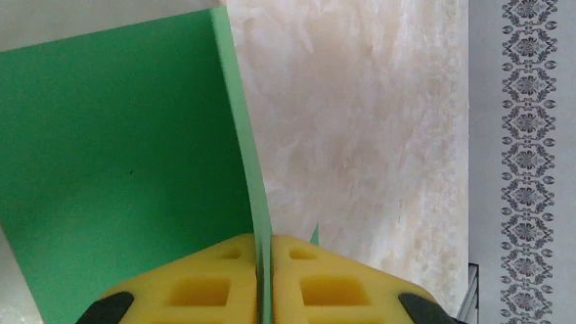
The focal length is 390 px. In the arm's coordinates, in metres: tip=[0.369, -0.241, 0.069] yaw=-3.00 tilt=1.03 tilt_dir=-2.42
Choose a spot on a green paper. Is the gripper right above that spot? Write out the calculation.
Green paper: pixel (109, 141)
Spot straight below the gripper: (138, 222)
Offset right in the image ≈ -0.011 m
Offset up in the image ≈ 0.026 m
Image right, in the arm's axes = (cos(yaw), sin(yaw)) = (cos(-3.00), sin(-3.00)) = (-0.990, -0.141)
Image up, in the arm's axes = (-sin(yaw), cos(yaw)) = (0.141, -0.990)
Move = offset right * image right + offset up * image up = -0.011 * (-0.990, -0.141) + 0.026 * (0.141, -0.990) = (0.015, -0.024) m
New position = tip + move = (0.369, -0.241) + (0.015, -0.024) = (0.384, -0.265) m
Length of the move = sqrt(0.015^2 + (-0.024)^2) = 0.028 m
Lined up (within 0.02 m)? 0.028 >= 0.02, so no
